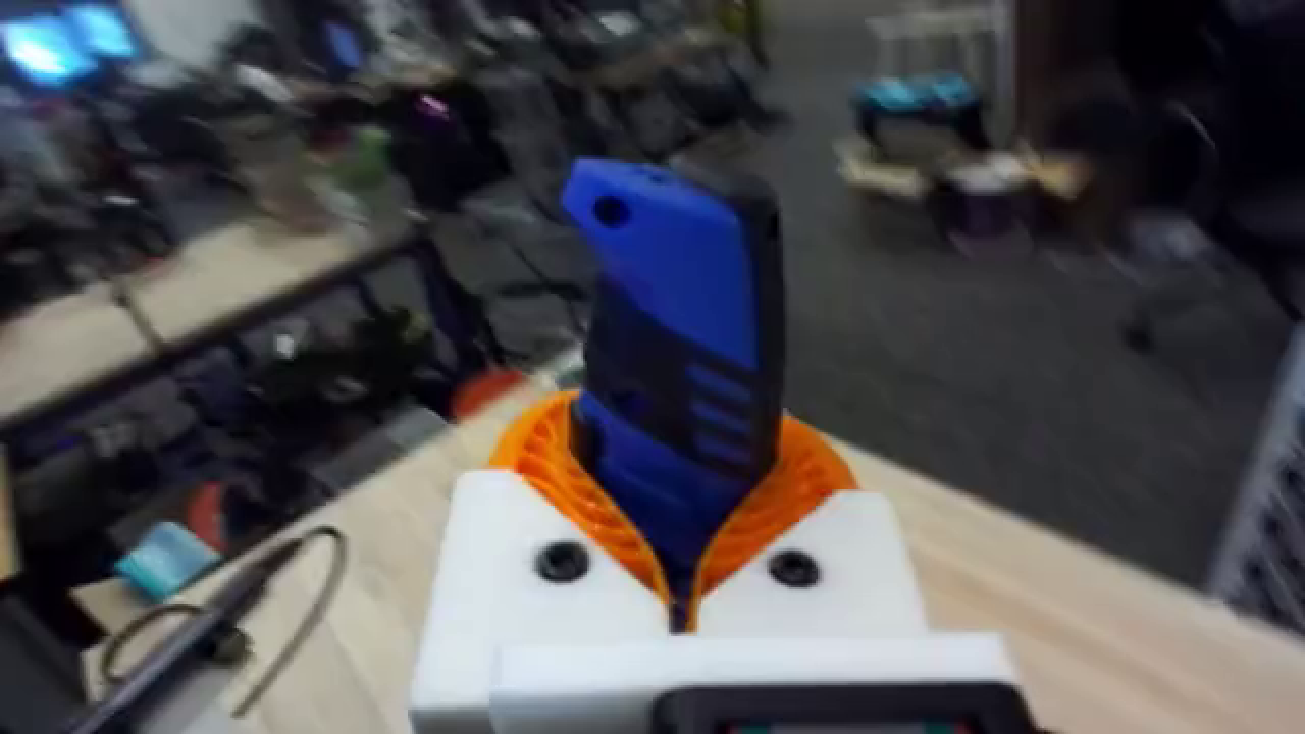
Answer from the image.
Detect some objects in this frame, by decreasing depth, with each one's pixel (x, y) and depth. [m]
computer monitor: [345, 43], 4.947 m
wooden desk: [370, 88], 4.594 m
wooden desk: [663, 54], 3.968 m
office chair: [1244, 141], 2.081 m
wooden desk: [49, 353], 1.908 m
black cable: [121, 292], 1.886 m
wooden desk: [1100, 645], 0.609 m

